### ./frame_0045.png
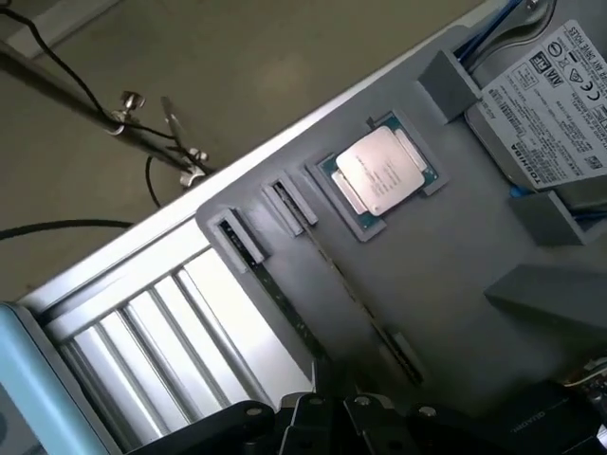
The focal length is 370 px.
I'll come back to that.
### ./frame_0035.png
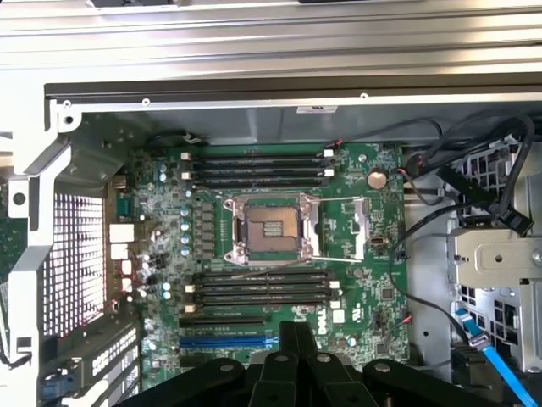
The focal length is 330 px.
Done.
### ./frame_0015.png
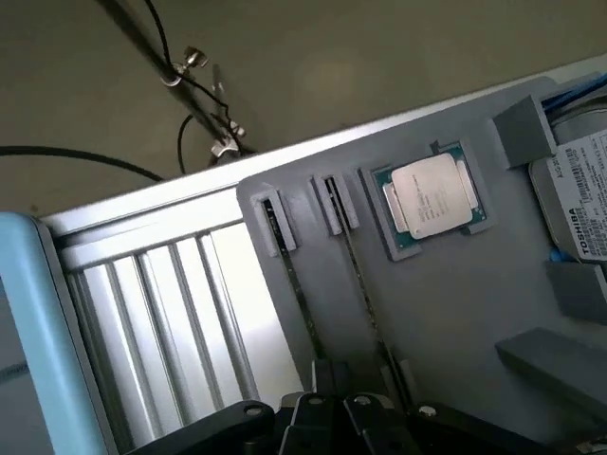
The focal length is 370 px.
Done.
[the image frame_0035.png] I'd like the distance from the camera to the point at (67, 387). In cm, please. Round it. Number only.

23

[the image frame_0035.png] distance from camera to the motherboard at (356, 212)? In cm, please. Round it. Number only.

36

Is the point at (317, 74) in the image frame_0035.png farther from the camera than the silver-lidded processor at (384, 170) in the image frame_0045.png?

Yes.

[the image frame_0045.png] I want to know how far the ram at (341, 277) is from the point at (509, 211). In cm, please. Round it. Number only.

11

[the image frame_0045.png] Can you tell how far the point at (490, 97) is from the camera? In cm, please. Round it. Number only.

19

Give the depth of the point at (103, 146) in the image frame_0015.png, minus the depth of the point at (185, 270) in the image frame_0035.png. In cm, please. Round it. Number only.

73

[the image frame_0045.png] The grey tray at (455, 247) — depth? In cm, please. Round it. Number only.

23

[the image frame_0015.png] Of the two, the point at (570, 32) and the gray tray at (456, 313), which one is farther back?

point at (570, 32)

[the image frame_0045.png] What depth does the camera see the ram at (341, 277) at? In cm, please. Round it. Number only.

22

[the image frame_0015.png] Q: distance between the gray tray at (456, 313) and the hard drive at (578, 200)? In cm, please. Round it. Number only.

9

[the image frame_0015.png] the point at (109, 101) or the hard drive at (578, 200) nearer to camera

hard drive at (578, 200)

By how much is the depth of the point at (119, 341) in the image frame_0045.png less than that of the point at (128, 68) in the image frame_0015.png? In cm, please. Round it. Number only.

87

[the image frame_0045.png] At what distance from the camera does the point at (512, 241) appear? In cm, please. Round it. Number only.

23

